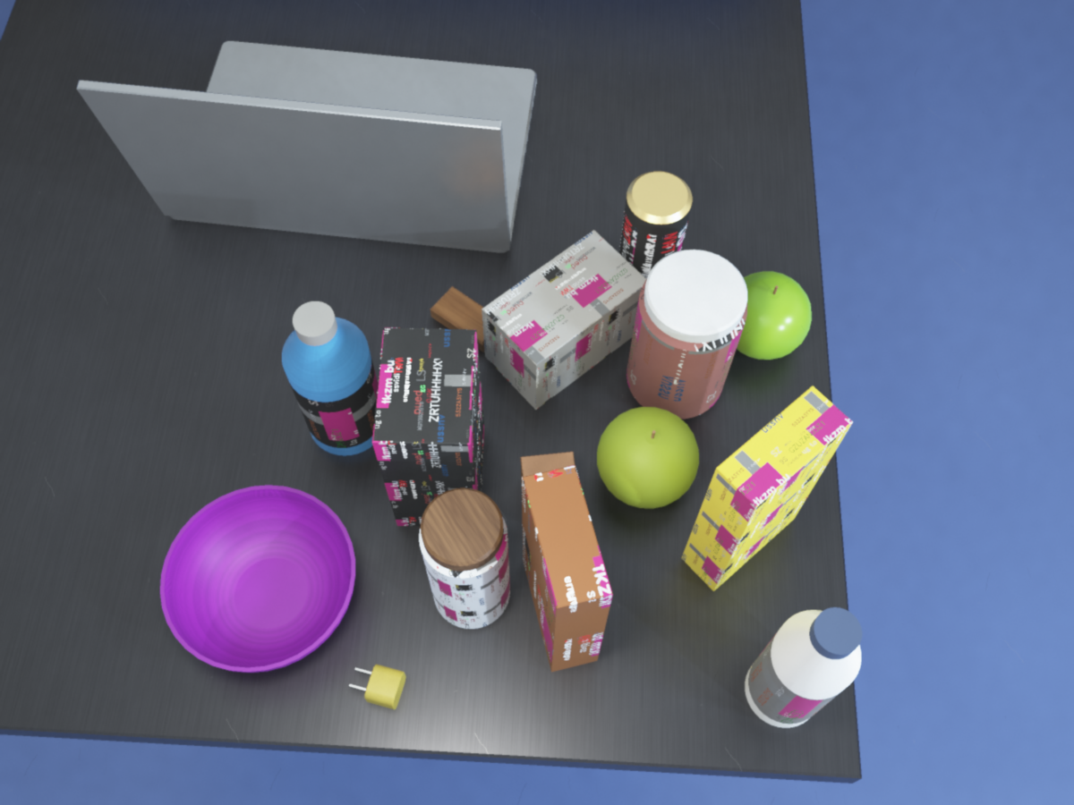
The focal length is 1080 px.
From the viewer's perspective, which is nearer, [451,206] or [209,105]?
[209,105]

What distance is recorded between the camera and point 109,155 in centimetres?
105.7

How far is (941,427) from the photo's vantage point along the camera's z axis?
171.1cm

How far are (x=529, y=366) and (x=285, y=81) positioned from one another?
1.427ft

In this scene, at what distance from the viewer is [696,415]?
0.925m

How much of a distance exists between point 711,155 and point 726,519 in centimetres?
45.1

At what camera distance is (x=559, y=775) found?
1468mm

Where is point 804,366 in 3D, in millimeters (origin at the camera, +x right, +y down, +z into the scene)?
(235, -32, 956)

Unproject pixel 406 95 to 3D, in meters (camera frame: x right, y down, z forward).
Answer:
(-0.130, -0.306, 1.079)

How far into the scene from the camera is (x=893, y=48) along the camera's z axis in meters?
2.078

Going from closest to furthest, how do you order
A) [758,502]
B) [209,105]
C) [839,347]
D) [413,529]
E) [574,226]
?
[758,502] < [209,105] < [413,529] < [574,226] < [839,347]

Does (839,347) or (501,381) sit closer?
(501,381)

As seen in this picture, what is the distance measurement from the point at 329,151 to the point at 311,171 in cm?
4.1

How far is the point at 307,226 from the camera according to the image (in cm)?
100.2

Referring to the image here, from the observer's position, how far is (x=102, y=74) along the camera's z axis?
3.623ft

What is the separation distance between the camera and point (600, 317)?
0.883m

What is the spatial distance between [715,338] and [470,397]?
7.67 inches

